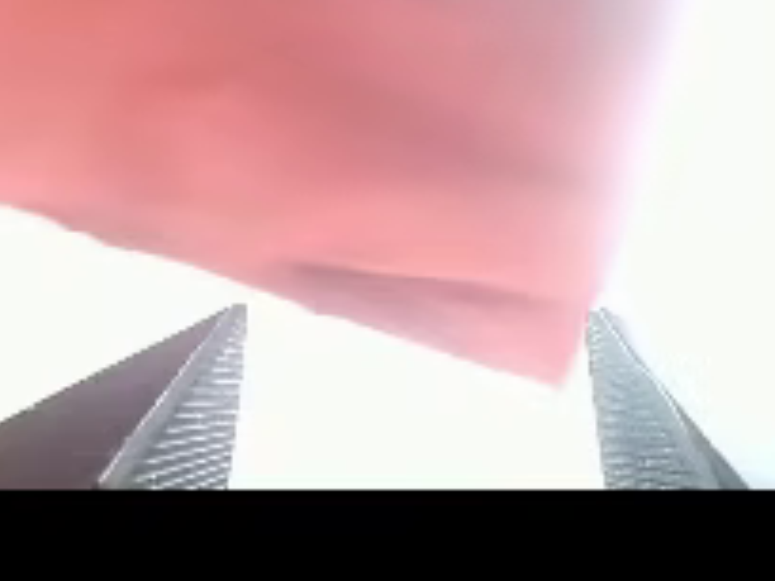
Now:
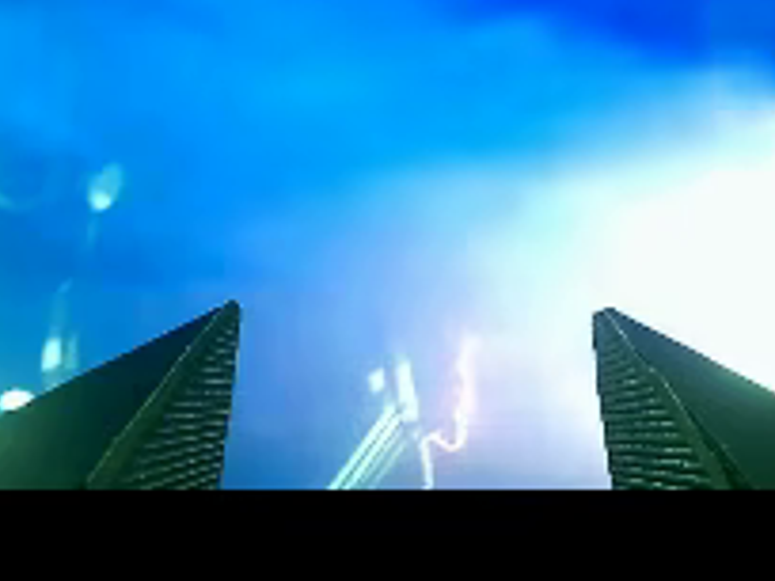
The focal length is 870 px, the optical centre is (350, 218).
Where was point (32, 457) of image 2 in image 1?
on the gripper
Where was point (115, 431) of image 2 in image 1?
on the gripper
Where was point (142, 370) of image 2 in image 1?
on the gripper
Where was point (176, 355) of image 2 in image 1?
on the gripper
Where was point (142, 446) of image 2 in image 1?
on the gripper
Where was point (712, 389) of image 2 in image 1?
on the gripper
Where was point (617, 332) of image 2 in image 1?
on the gripper
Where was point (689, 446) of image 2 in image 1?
on the gripper
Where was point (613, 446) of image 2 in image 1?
on the gripper
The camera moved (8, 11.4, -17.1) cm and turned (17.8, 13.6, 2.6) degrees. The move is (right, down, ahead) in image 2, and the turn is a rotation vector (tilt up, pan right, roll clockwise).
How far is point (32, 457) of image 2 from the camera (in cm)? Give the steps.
In image 1: it moves with the camera, so can't triangulate
Depth ≈ 10.9 cm
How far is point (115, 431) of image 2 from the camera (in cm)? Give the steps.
In image 1: it moves with the camera, so can't triangulate
Depth ≈ 11.8 cm
